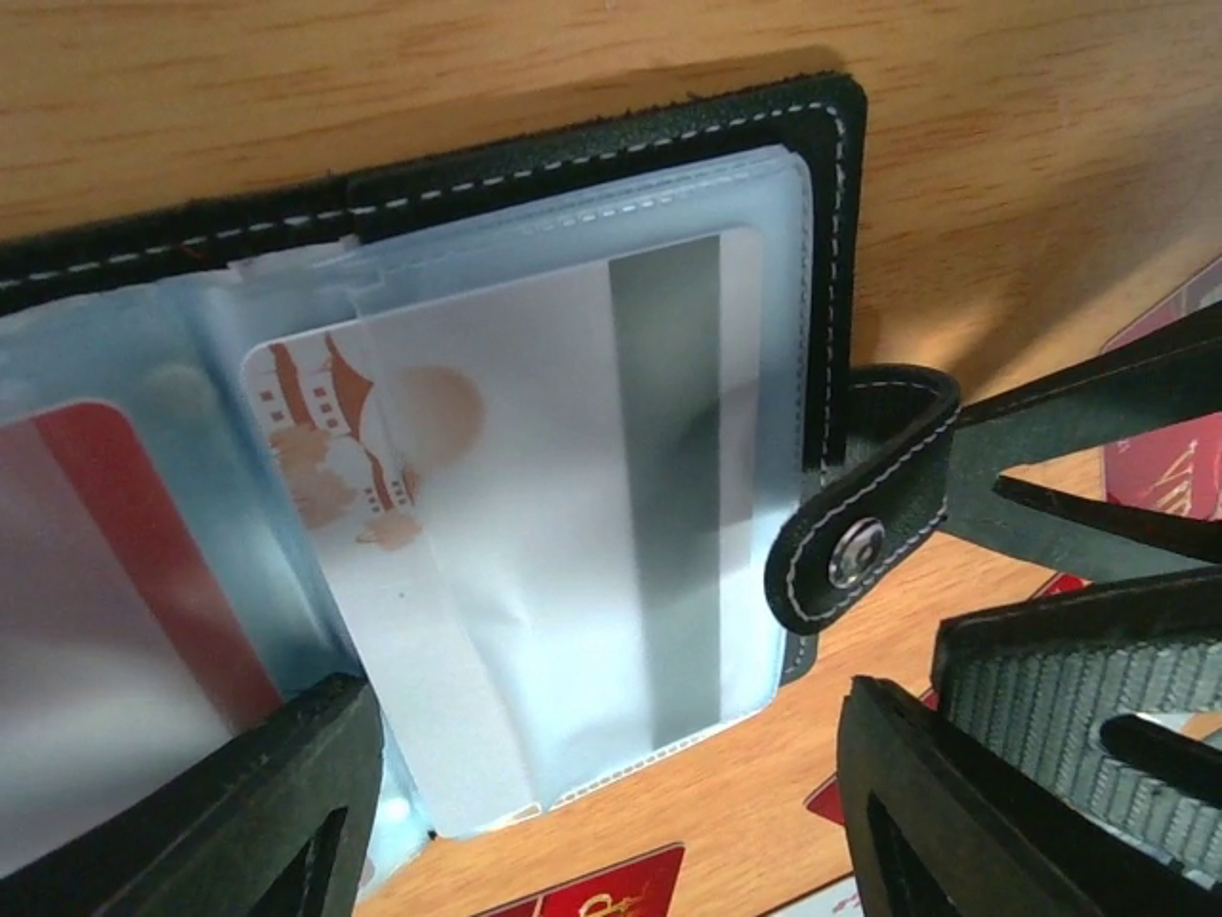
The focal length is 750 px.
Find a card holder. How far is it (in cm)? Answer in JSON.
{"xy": [401, 363], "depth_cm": 7.3}
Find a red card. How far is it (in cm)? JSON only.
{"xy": [638, 887], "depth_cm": 16.6}
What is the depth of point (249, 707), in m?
0.086
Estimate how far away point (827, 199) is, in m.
0.087
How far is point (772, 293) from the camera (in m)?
0.087
